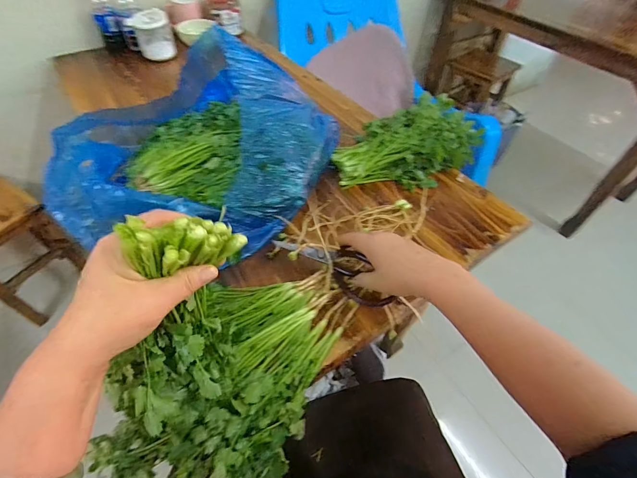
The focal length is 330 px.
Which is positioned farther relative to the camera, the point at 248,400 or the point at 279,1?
the point at 279,1

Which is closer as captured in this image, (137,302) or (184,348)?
(137,302)

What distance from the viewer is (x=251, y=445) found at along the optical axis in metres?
0.32

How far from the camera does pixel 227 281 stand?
0.48m

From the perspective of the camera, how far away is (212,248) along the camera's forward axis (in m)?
0.24

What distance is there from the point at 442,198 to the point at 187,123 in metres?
0.50

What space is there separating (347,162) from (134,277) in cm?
45.5

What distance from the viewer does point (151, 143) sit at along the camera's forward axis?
0.63 metres

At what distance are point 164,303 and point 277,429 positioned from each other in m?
0.19

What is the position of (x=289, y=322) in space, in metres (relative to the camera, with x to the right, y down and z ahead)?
(-0.036, 0.106, 0.418)

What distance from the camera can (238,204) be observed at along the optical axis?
1.614ft

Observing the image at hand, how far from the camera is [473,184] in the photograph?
2.045 ft

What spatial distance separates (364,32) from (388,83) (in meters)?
0.21

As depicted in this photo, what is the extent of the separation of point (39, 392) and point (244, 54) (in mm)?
609

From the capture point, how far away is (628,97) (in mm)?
1757

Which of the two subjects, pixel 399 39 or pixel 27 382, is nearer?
pixel 27 382

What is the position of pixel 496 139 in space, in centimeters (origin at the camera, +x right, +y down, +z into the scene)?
(56.0, -31.1, 103.7)

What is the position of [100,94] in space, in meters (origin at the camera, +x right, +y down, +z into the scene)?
(-0.547, -0.361, 0.829)

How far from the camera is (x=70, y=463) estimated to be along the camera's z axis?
0.754 feet

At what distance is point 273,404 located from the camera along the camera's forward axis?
1.170 feet

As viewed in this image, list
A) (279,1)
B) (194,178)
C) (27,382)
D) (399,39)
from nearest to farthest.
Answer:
(27,382), (194,178), (279,1), (399,39)

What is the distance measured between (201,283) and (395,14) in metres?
1.38

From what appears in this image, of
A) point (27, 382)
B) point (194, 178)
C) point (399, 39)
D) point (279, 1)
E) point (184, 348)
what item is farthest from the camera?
point (399, 39)
